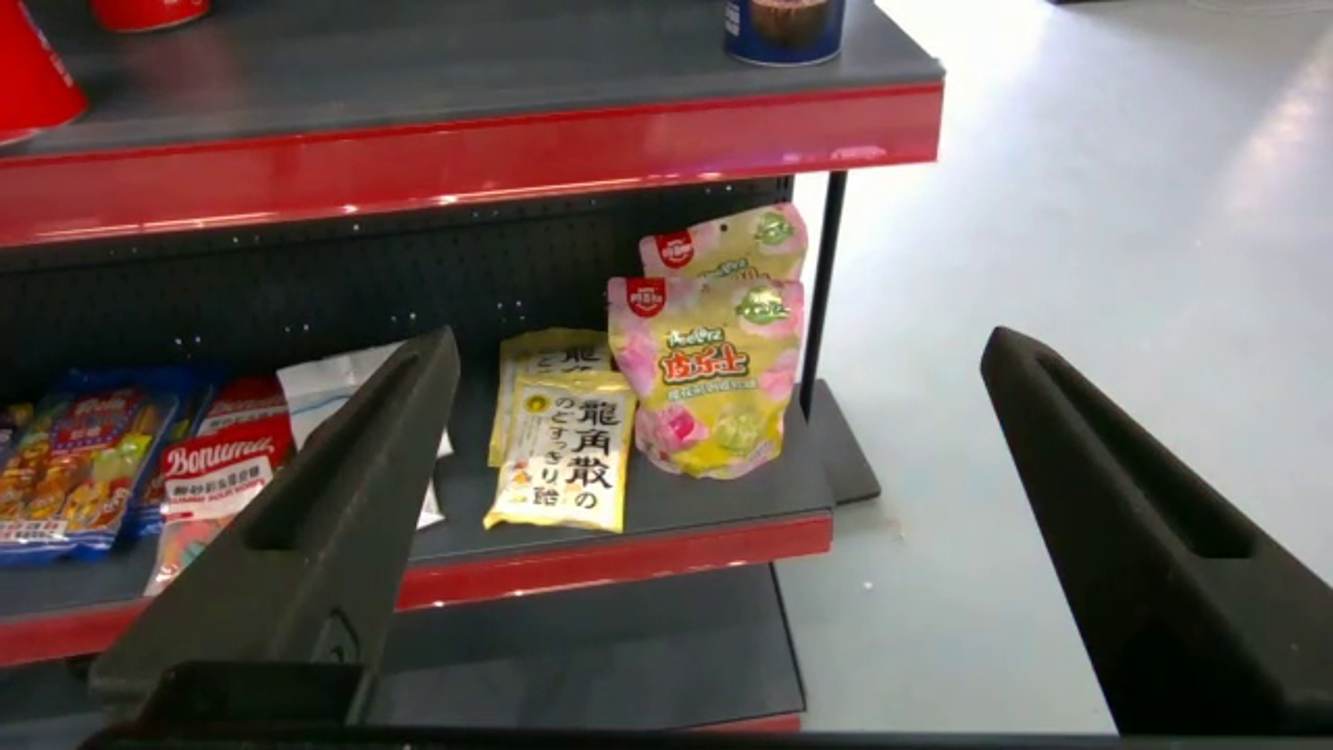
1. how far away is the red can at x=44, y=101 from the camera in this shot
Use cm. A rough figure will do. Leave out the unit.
34
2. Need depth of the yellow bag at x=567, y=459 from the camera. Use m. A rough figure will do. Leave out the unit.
0.69
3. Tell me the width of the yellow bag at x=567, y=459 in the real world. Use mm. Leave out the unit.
123
